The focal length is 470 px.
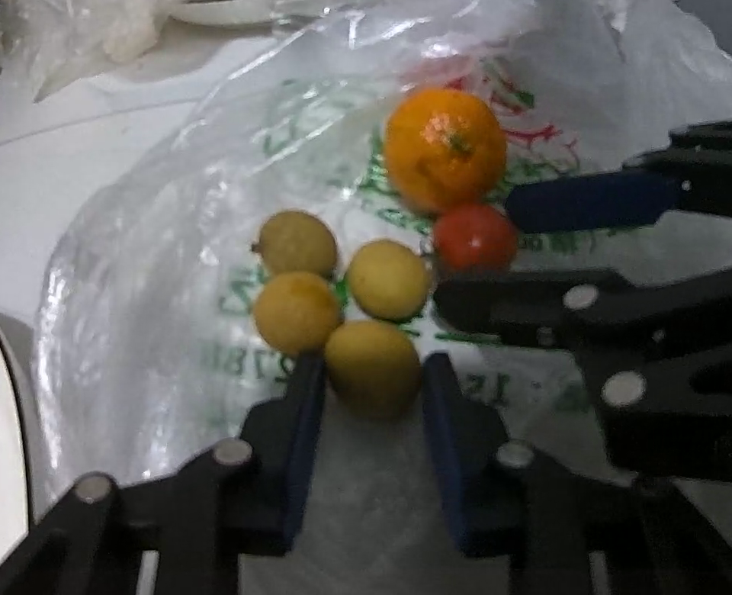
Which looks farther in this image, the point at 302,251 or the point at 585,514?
the point at 302,251

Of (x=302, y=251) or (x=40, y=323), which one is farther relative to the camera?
(x=302, y=251)

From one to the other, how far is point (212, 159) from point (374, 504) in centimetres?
12.2

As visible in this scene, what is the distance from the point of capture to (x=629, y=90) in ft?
0.52

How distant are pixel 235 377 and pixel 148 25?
263mm

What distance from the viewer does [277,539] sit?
0.07m

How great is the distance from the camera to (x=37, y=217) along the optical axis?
0.609ft

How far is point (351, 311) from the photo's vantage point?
5.81 inches

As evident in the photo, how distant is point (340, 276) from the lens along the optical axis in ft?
0.52

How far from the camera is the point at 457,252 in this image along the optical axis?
0.14 metres

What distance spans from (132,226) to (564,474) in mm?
126

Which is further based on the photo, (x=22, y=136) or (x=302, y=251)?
(x=22, y=136)

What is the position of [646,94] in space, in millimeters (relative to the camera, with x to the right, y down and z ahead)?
(119, -82, 157)

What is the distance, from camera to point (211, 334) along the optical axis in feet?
0.46

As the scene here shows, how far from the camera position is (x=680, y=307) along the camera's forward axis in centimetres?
7.2

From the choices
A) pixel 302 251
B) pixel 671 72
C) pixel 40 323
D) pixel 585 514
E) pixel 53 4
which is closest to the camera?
pixel 585 514

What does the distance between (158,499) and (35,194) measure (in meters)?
0.20

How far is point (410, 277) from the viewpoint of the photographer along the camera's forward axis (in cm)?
13.6

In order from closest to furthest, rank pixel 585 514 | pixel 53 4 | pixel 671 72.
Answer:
pixel 585 514 < pixel 671 72 < pixel 53 4

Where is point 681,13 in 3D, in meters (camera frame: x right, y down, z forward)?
(0.159, -0.137, 0.161)

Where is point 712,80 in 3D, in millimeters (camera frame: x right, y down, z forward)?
(170, -100, 162)

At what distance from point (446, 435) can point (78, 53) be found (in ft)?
1.11

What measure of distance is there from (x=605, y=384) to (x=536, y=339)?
3.4 cm
